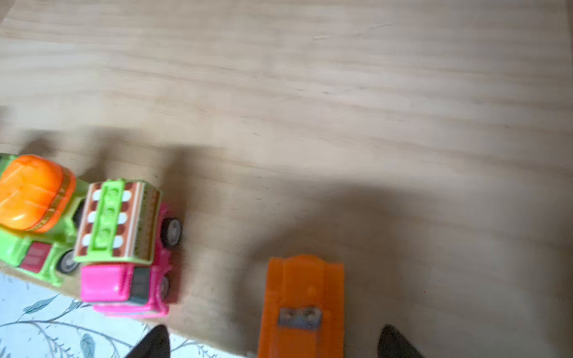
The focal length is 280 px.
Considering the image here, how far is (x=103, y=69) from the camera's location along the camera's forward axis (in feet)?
0.583

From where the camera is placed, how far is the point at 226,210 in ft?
0.440

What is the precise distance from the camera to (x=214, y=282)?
0.124 m

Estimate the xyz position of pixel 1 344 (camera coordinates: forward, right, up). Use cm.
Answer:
(19.6, -20.7, -11.3)

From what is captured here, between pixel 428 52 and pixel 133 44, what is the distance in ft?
0.582

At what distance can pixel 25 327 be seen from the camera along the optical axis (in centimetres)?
19.8

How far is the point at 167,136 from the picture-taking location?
15.3cm

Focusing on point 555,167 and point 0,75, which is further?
point 0,75

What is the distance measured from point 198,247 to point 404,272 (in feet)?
0.294

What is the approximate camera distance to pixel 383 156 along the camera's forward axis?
0.132 m

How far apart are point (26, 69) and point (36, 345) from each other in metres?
0.182

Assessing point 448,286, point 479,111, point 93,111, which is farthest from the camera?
point 93,111

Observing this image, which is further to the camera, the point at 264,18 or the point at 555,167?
the point at 264,18

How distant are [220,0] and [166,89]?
0.068 metres

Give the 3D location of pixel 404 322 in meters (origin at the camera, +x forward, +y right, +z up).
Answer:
(0.109, 0.044, -0.051)

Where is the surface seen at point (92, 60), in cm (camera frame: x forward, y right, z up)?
(18.2, -12.9, 7.4)

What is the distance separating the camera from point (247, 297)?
12.0cm

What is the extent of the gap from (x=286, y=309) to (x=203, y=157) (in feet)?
0.278

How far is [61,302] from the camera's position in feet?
0.657

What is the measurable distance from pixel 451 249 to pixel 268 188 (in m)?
0.080

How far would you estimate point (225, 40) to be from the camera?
17.0 centimetres

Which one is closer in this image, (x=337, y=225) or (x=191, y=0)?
(x=337, y=225)

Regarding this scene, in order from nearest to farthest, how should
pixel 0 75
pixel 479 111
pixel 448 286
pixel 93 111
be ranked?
pixel 448 286
pixel 479 111
pixel 93 111
pixel 0 75
